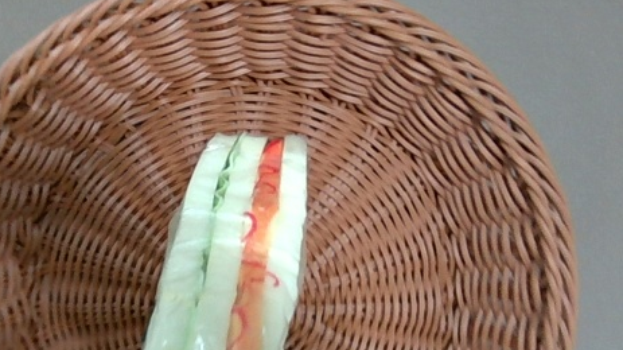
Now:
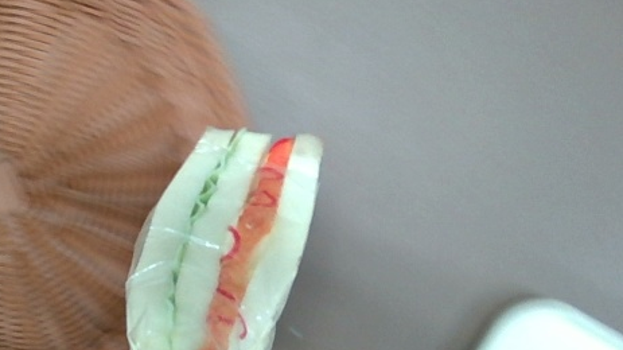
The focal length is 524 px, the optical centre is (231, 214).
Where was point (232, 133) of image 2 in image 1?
moved
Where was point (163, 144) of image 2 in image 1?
[435, 306]
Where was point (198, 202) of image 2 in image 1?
moved
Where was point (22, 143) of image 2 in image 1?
hidden
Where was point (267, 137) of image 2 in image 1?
moved
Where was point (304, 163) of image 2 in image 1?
moved
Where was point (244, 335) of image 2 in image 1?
moved
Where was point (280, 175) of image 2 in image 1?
moved
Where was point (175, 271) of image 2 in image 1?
moved
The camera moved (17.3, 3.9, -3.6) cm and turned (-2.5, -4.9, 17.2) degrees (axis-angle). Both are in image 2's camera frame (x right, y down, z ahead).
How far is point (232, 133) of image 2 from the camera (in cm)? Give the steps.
Match in image 1: it moved, so can't triangulate
Depth ≈ 17.6 cm
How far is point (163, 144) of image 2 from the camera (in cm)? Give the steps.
Match in image 1: (435, 306)
Lens distortion: small
Corrected for the turn = (435, 306) rotated by (2.5, 4.9, -17.2) degrees = (503, 213)
Parallax in x = 503 - 163 = 340 px
Pixels from centre = 503 - 231 = 272 px
Depth = (focal length * move right - pixels from centre * move ahead) / parallax = (524 * 17.3 - 272 * (-3.6)) / 340 = (9065.2 - (-979.2)) / 340 = 10044.4 / 340 = 29.5 cm
